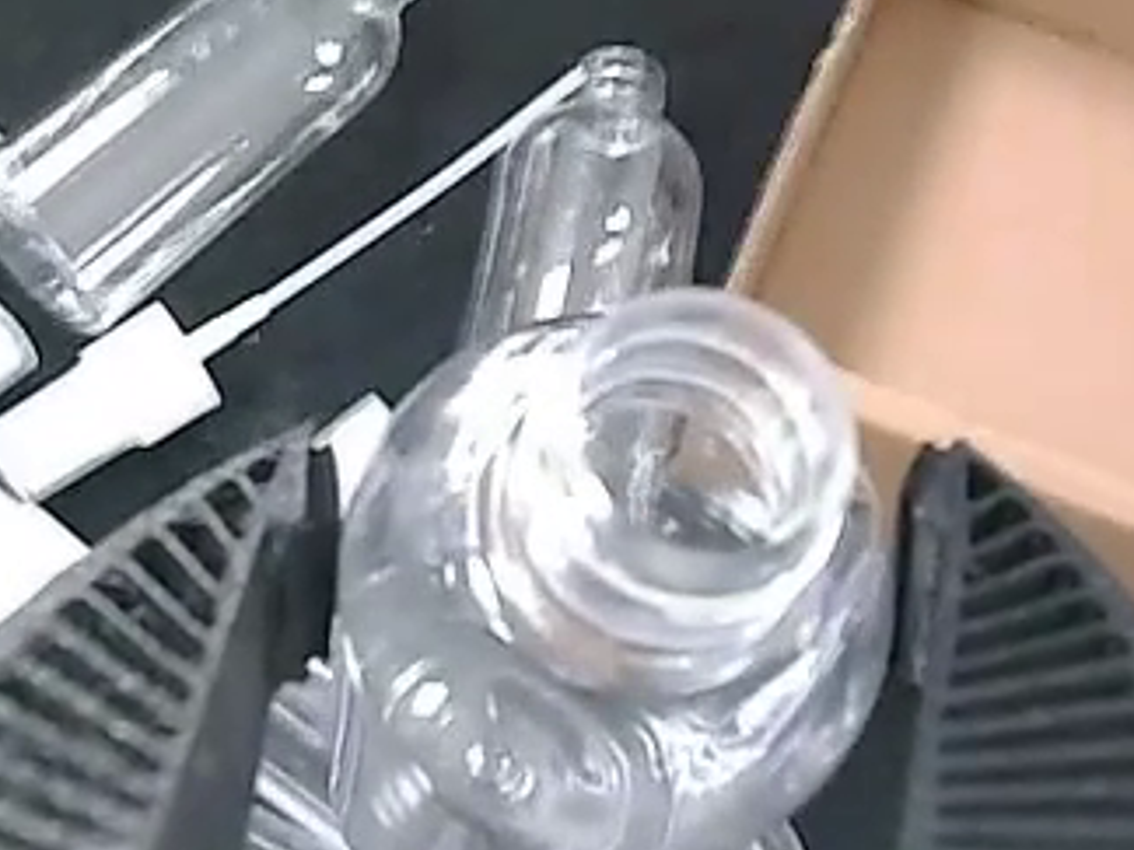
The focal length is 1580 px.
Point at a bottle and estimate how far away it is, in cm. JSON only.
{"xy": [187, 127], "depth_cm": 31.2}
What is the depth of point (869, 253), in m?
0.328
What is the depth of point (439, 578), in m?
0.125
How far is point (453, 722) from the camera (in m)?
0.124
